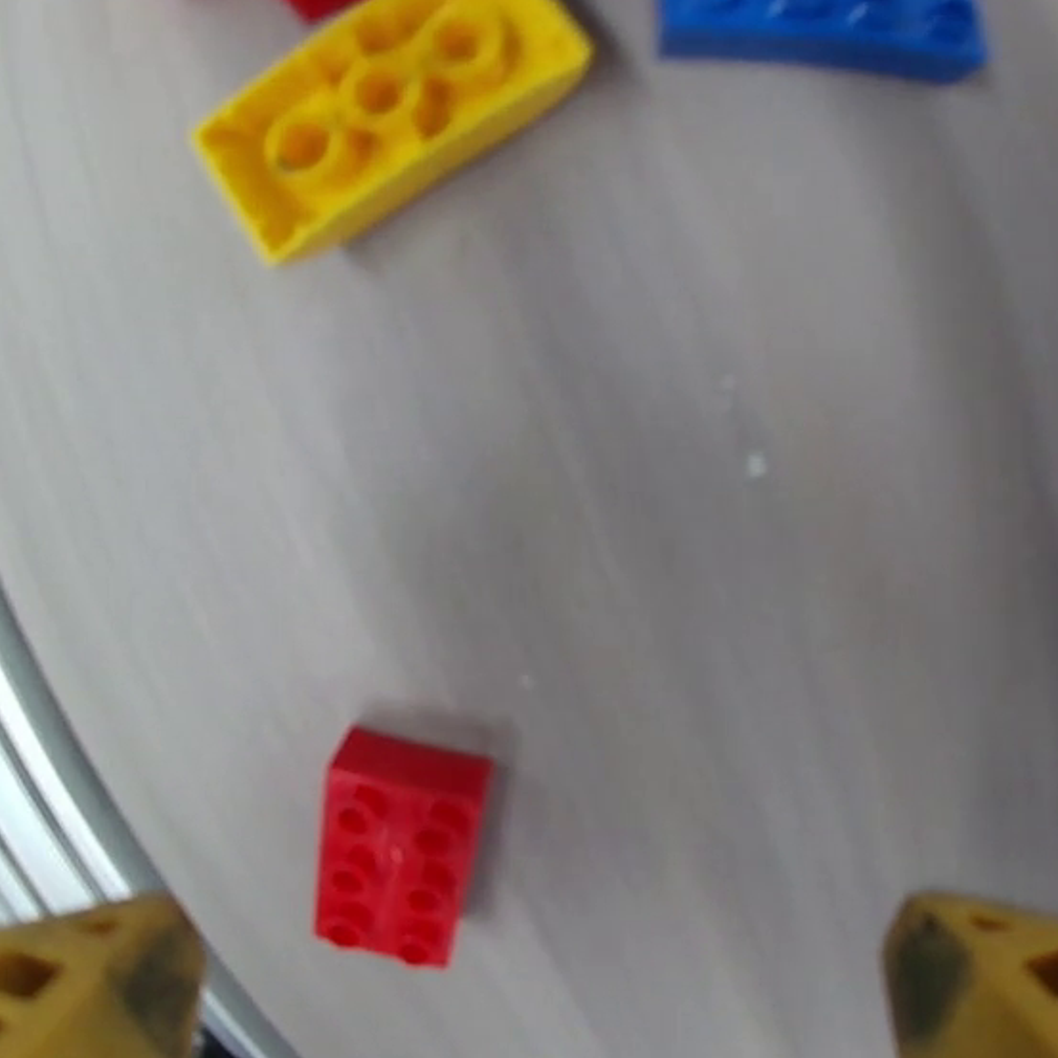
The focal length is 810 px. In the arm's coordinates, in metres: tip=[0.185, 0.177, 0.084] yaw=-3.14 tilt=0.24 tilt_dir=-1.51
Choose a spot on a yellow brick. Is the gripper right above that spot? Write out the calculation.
Yellow brick: pixel (439, 66)
Going straight down, the gripper lands at: (565, 715)
Gap right in the picture ≈ -0.021 m
Gap up in the picture ≈ 0.122 m
Picture right, in the arm's axes = (cos(yaw), sin(yaw)) = (cos(-3.14), sin(-3.14)) = (-1.000, -0.002)
Picture up, in the arm's axes = (-sin(yaw), cos(yaw)) = (0.002, -1.000)
Move = gap right × picture right + gap up × picture up = -0.021 × (-1.000, -0.002) + 0.122 × (0.002, -1.000) = (0.021, -0.122) m
Goal = tip + move = (0.185, 0.177) + (0.021, -0.122) = (0.206, 0.055) m
Length of the move = √(0.021² + (-0.122)²) = 0.124 m
Lined up (within 0.02 m)? 0.124 ≥ 0.02, so no
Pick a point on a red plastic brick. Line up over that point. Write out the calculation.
Red plastic brick: pixel (402, 800)
Going straight down, the gripper lands at: (565, 715)
Gap right in the picture ≈ -0.031 m
Gap up in the picture ≈ -0.011 m
Picture right, in the arm's axes = (cos(yaw), sin(yaw)) = (cos(-3.14), sin(-3.14)) = (-1.000, -0.002)
Picture up, in the arm's axes = (-sin(yaw), cos(yaw)) = (0.002, -1.000)
Move = gap right × picture right + gap up × picture up = -0.031 × (-1.000, -0.002) + (-0.011) × (0.002, -1.000) = (0.031, 0.011) m
Goal = tip + move = (0.185, 0.177) + (0.031, 0.011) = (0.216, 0.188) m
Length of the move = √(0.031² + 0.011²) = 0.033 m
Lined up already (within 0.02 m)? 0.033 ≥ 0.02, so no
